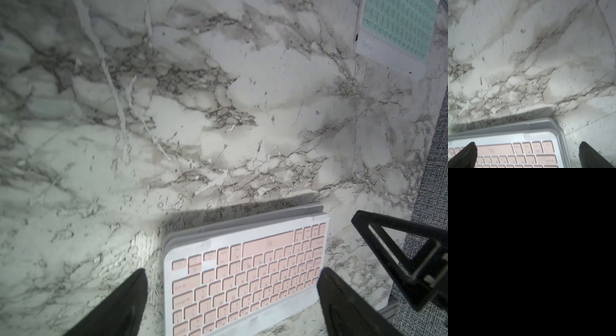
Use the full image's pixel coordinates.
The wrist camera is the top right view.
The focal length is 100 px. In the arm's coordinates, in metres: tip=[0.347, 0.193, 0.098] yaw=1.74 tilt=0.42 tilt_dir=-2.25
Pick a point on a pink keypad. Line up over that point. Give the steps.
Pink keypad: pixel (511, 161)
Spot straight below the gripper: (543, 115)
Error right in the image ≈ -0.048 m
Error up in the image ≈ -0.075 m
Image right, in the arm's axes = (cos(yaw), sin(yaw)) = (cos(1.74), sin(1.74)) = (-0.168, 0.986)
Image up, in the arm's axes = (-sin(yaw), cos(yaw)) = (-0.986, -0.168)
Move = error right × image right + error up × image up = -0.048 × (-0.168, 0.986) + (-0.075) × (-0.986, -0.168) = (0.082, -0.035) m
Goal = tip + move = (0.347, 0.193) + (0.082, -0.035) = (0.429, 0.158) m
Distance to move = √(0.082² + (-0.035)²) = 0.089 m
Lined up to begin with (within 0.02 m)? 0.089 ≥ 0.02, so no
